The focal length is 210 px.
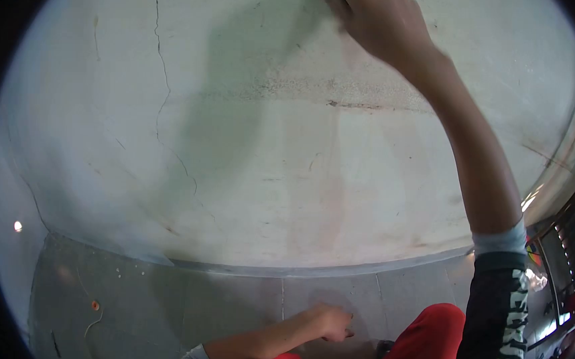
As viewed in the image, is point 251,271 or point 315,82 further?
point 251,271

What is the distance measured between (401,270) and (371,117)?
2.531 feet

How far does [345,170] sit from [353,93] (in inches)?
5.99

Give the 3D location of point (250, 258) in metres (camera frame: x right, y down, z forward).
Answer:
(-0.127, 0.264, 0.654)

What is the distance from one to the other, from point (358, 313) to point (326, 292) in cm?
15.5

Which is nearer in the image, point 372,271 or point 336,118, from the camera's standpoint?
point 336,118

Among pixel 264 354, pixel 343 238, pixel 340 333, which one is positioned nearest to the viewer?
pixel 264 354

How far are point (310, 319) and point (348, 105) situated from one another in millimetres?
346

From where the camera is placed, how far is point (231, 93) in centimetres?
27.5

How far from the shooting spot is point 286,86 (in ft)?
0.882

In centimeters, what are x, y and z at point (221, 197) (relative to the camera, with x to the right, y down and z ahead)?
(-14.5, 3.7, 43.5)

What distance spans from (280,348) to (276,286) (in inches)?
20.03

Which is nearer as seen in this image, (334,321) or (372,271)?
(334,321)

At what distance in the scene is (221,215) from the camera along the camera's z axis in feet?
1.581

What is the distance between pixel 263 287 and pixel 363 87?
2.476 feet

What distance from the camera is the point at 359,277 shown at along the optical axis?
2.459 feet

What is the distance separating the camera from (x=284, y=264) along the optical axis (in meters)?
0.688

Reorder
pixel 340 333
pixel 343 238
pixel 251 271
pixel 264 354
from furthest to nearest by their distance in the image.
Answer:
pixel 251 271 > pixel 343 238 > pixel 340 333 > pixel 264 354

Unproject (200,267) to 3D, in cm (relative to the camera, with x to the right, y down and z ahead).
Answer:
(-37.0, 36.1, 75.1)

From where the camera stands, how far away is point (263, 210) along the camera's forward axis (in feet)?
1.526

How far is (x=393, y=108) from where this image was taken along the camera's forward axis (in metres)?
0.281

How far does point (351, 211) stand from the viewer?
1.531ft

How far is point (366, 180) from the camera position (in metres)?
0.398
